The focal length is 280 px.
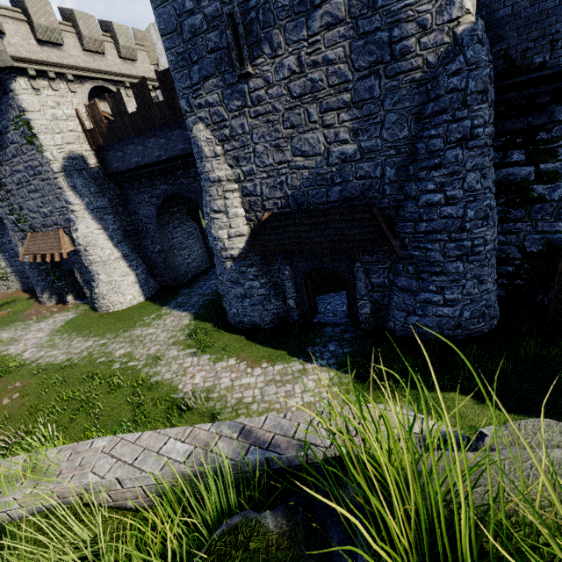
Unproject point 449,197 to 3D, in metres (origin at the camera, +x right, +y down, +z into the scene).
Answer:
(4.98, -2.48, 8.32)

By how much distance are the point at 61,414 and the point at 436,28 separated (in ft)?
58.0

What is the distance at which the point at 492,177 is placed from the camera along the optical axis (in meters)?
8.23

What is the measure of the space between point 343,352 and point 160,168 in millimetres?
14563

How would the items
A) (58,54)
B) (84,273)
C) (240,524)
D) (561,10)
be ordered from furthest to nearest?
(84,273) > (58,54) > (561,10) > (240,524)

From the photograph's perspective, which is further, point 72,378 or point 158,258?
point 158,258

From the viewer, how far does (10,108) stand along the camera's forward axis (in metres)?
15.3

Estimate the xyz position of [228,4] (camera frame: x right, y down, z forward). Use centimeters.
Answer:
(-167, -881, 896)

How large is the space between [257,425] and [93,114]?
2053 centimetres

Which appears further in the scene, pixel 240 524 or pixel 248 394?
pixel 248 394

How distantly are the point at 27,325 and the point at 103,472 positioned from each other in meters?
23.8

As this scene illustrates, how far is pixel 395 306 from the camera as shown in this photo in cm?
1078

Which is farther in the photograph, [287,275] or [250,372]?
[287,275]

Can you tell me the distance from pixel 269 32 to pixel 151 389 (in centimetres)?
1329

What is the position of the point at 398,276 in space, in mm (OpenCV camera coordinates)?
(4380, -180, 10500)

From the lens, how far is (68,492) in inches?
111

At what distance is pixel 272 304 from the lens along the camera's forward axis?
44.2 ft

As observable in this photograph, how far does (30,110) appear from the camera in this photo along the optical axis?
593 inches

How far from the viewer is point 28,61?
14.6 m

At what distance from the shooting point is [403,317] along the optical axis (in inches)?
412

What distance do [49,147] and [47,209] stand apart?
4.28 metres

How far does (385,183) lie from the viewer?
9.43 m

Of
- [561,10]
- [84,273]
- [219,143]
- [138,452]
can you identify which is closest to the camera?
[138,452]
